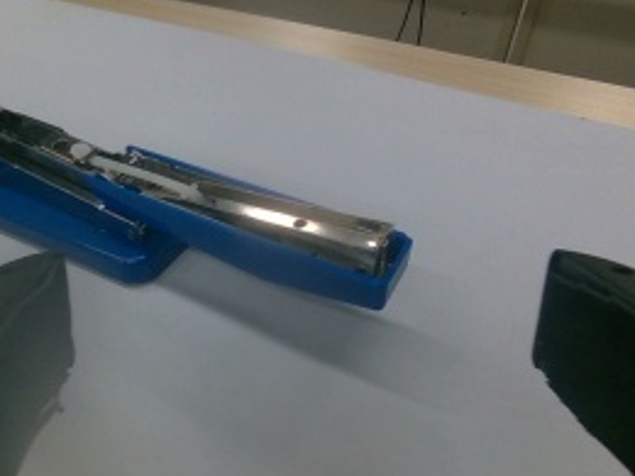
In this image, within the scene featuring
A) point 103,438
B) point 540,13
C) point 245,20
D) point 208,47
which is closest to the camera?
point 103,438

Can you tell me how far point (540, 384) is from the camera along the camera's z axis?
168 millimetres

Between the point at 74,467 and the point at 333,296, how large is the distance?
0.282 feet

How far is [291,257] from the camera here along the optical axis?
0.157 metres

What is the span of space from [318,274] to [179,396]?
0.182 feet

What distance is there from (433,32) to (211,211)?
134.1cm

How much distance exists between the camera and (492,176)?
0.250 m

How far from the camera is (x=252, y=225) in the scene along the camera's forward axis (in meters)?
0.163

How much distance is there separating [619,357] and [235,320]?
0.120 m

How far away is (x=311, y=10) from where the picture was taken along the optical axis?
1.405 m

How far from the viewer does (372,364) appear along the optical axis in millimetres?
169

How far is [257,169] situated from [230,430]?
0.422ft

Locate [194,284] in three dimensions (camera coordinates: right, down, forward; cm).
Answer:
(-4.5, 1.7, 18.9)

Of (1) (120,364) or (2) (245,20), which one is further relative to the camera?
(2) (245,20)

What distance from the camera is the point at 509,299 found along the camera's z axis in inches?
7.64

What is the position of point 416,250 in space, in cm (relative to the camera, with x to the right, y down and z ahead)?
(3.7, 0.5, 21.0)

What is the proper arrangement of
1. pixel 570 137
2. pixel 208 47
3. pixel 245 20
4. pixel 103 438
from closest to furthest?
pixel 103 438 < pixel 570 137 < pixel 208 47 < pixel 245 20

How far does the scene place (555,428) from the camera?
0.516 feet

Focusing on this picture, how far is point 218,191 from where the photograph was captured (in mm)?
176

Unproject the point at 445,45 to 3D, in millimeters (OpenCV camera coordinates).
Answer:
(317, -486, 1381)

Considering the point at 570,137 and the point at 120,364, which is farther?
the point at 570,137

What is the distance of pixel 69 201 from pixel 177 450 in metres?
0.104
